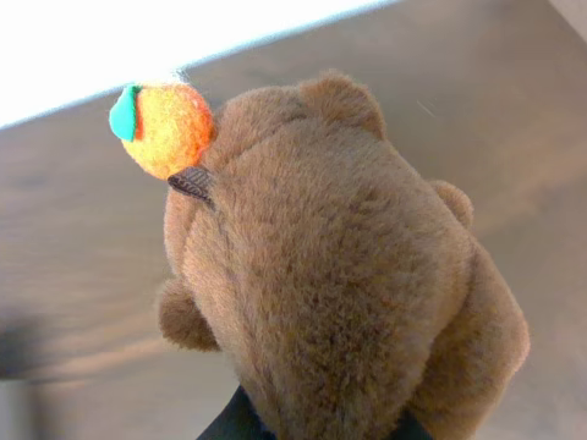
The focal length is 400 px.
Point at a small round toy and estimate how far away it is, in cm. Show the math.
Pixel: (160, 114)
Endpoints: (136, 85), (194, 164)
Span in the image = sqrt((194 - 136)**2 + (164 - 85)**2) = 98 px
Actual span ~ 2.0 cm
Distance from the camera = focal length * actual span / span in the image = 400 * 2.0 / 98 = 8.2 cm
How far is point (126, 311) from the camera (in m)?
0.40
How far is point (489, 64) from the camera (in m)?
0.48
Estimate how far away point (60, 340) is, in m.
0.39
